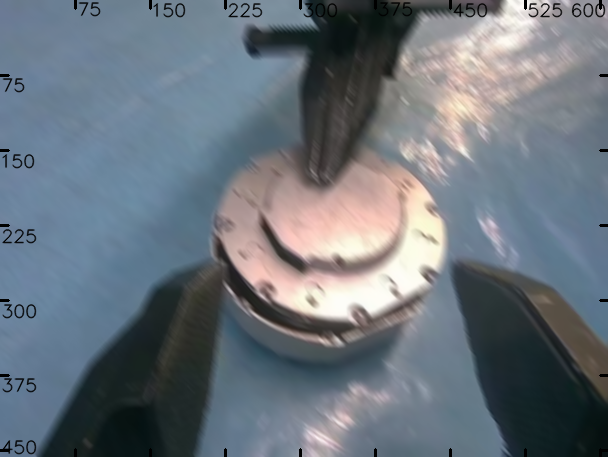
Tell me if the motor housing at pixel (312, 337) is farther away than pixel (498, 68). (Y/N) N
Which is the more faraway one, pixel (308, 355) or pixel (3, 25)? pixel (3, 25)
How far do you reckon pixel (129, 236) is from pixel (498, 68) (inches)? ~11.5 inches
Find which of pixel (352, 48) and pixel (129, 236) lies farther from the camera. pixel (129, 236)
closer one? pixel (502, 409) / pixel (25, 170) pixel (502, 409)
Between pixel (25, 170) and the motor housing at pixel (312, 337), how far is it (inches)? ~7.9 inches
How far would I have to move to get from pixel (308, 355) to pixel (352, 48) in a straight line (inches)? ~4.9 inches
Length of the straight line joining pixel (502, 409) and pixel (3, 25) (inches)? ~16.6 inches
